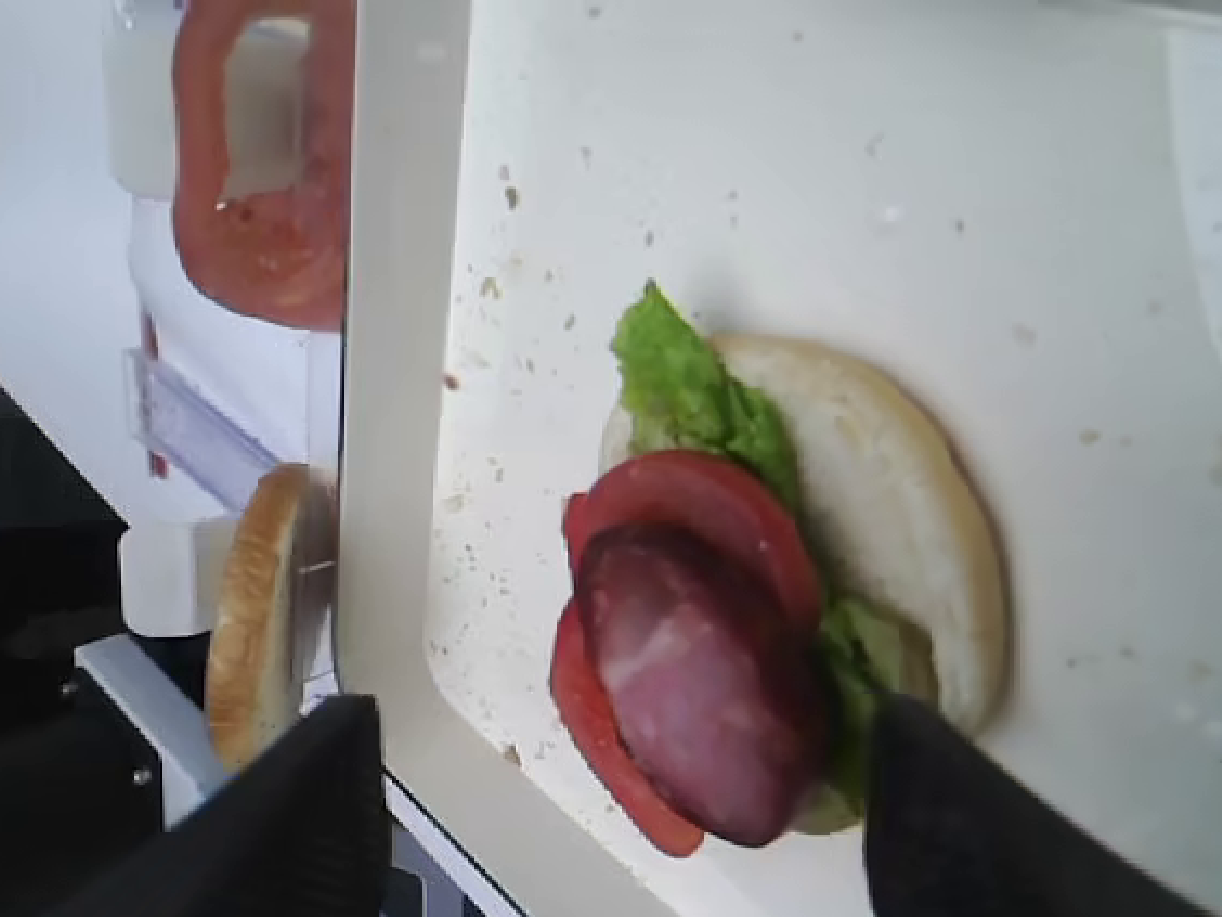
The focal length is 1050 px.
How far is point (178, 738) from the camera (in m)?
0.436
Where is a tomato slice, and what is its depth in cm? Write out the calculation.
Position in the image: (586, 709)
Edge pixels: (556, 642), (678, 857)
Apparent span = sqrt((678 - 556)^2 + (857 - 642)^2) = 247 px
Real span ≈ 4.9 cm
Distance from the camera = focal length * real span / apparent span = 1050 * 4.9 / 247 = 20.8 cm
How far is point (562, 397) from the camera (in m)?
0.243
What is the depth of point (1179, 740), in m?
0.160
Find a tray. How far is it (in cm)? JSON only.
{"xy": [932, 189], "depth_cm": 16.8}
